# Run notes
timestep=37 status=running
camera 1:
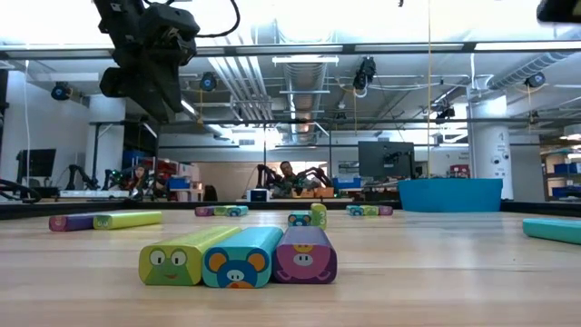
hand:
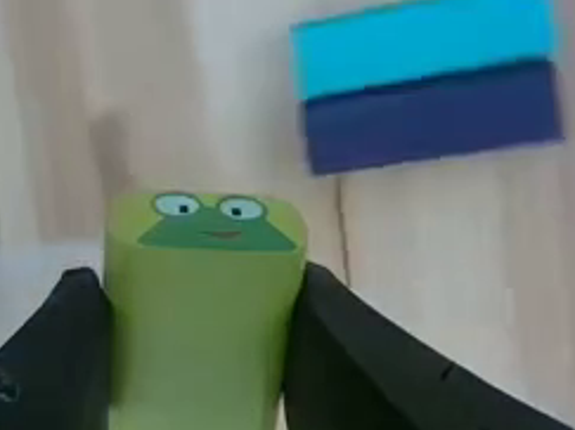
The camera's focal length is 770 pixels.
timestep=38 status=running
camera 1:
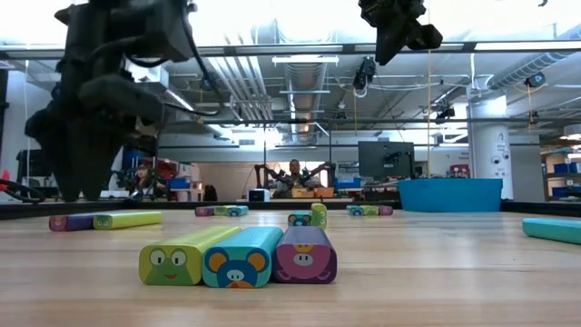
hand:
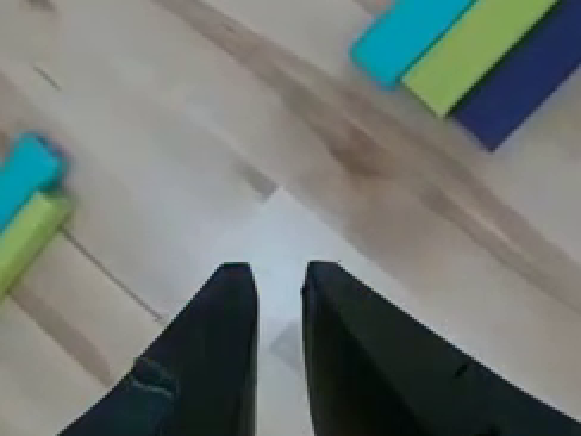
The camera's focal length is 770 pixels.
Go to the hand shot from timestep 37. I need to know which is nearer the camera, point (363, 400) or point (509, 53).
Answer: point (363, 400)
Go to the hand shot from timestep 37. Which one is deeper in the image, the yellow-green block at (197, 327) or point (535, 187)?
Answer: point (535, 187)
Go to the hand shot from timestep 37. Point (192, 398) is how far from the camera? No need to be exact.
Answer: 10 cm
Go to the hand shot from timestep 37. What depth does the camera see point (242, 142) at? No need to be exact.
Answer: 27 cm
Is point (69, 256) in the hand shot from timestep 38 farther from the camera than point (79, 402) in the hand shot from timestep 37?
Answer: yes
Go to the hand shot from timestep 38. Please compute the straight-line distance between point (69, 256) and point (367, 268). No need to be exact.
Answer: 15 cm
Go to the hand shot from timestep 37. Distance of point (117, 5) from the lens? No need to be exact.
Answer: 26 cm
